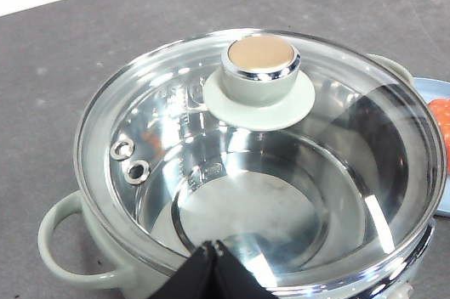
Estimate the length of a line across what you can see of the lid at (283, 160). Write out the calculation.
True size ≈ 23.2 cm
Edge pixels: (78, 132), (443, 182)
Apparent size = sqrt((443 - 78)^2 + (182 - 132)^2) = 368 px
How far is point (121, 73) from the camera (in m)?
0.305
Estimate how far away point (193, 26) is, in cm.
61.9
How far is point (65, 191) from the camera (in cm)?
41.2
